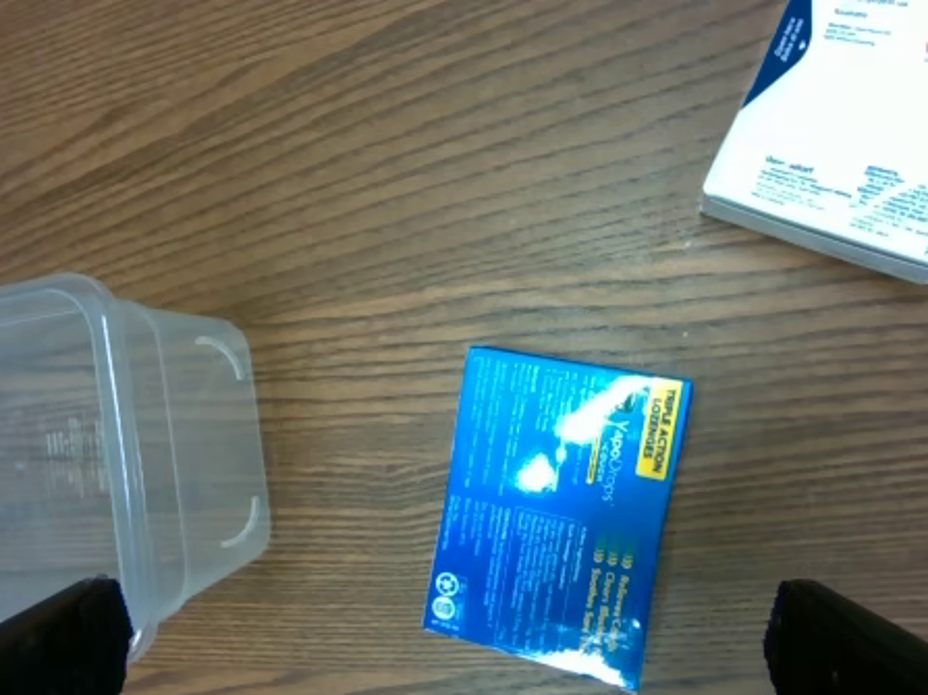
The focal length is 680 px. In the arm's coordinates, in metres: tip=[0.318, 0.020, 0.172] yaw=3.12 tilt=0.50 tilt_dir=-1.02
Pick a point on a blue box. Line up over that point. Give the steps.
Blue box: at (571, 426)
Where the gripper would land: (561, 461)
Offset right in the picture ≈ 0.003 m
Offset up in the picture ≈ 0.013 m
Picture right, in the arm's axes = (cos(yaw), sin(yaw)) = (cos(3.12), sin(3.12)) = (-1.000, 0.022)
Picture up, in the arm's axes = (-sin(yaw), cos(yaw)) = (-0.022, -1.000)
Move = offset right × picture right + offset up × picture up = 0.003 × (-1.000, 0.022) + 0.013 × (-0.022, -1.000) = (-0.003, -0.013) m
New position = tip + move = (0.318, 0.020) + (-0.003, -0.013) = (0.315, 0.007) m
Distance to move = √((-0.003)² + (-0.013)²) = 0.013 m
Lined up before the move (within 0.02 m)? 0.013 < 0.02, so yes
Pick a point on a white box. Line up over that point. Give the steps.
White box: at (885, 121)
Where the gripper would land: (561, 461)
Offset right in the picture ≈ 0.098 m
Offset up in the picture ≈ 0.108 m
Picture right, in the arm's axes = (cos(yaw), sin(yaw)) = (cos(3.12), sin(3.12)) = (-1.000, 0.022)
Picture up, in the arm's axes = (-sin(yaw), cos(yaw)) = (-0.022, -1.000)
Move = offset right × picture right + offset up × picture up = 0.098 × (-1.000, 0.022) + 0.108 × (-0.022, -1.000) = (-0.100, -0.106) m
New position = tip + move = (0.318, 0.020) + (-0.100, -0.106) = (0.218, -0.086) m
Distance to move = √((-0.100)² + (-0.106)²) = 0.146 m
Lined up before the move (within 0.02 m)? 0.146 ≥ 0.02, so no
